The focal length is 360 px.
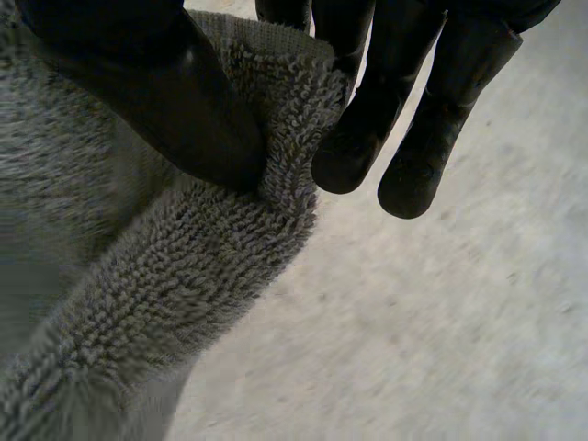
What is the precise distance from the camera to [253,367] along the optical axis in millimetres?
481

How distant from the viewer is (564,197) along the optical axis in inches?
23.09

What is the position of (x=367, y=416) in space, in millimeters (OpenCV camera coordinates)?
(100, 261, 472)

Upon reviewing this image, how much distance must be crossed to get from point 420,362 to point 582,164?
17.50 inches

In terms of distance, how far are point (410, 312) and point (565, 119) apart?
0.458 meters

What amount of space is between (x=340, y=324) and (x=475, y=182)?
12.49 inches

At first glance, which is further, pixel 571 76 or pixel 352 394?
pixel 571 76

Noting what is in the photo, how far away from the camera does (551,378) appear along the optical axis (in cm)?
50.0

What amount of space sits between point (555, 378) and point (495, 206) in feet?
0.840

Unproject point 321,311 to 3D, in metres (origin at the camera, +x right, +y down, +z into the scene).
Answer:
(0.042, 0.132, 0.506)

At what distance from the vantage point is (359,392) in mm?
476

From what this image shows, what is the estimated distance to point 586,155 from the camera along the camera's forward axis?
61.5 cm

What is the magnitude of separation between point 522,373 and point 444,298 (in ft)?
0.472

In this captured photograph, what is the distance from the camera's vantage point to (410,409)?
0.471m

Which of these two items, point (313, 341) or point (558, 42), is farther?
point (558, 42)

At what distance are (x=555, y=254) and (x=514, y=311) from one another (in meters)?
0.122

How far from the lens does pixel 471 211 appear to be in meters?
0.564

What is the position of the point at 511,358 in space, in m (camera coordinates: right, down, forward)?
(0.309, 0.198, 0.502)

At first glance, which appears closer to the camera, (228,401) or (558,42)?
(228,401)

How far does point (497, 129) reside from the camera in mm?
615

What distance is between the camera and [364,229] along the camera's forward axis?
542 millimetres
